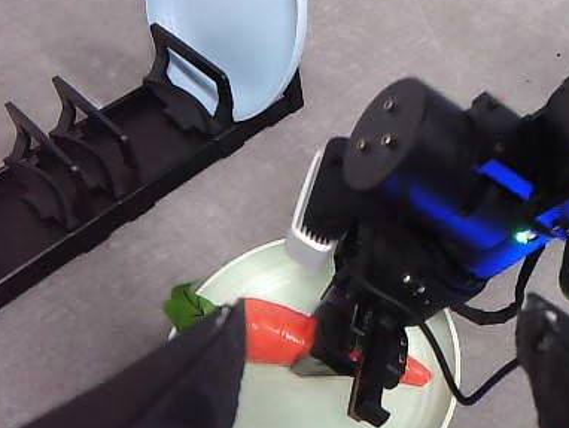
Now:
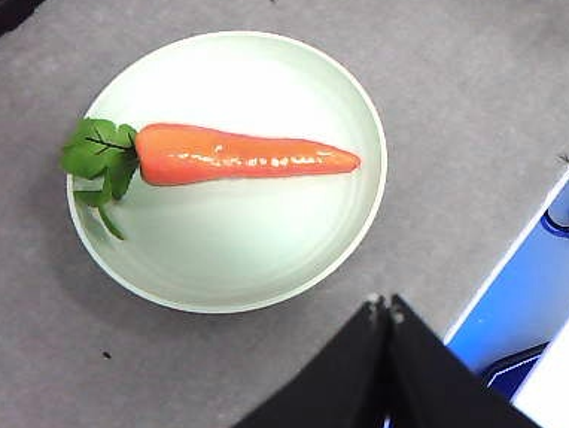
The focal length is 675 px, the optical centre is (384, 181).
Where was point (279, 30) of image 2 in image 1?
hidden
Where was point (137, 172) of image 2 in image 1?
hidden
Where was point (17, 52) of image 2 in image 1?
[134, 241]
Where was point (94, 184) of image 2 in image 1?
hidden
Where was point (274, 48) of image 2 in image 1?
hidden
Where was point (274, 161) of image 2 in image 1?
hidden
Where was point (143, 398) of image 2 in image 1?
out of view
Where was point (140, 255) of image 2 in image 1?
out of view
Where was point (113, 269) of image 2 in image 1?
out of view
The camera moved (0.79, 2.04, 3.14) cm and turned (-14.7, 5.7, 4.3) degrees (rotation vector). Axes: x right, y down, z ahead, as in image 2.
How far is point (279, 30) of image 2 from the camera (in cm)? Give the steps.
In image 1: hidden, so can't triangulate
Estimated depth ≈ 51.2 cm
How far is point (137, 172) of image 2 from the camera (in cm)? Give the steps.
In image 1: hidden, so can't triangulate
Estimated depth ≈ 45.3 cm
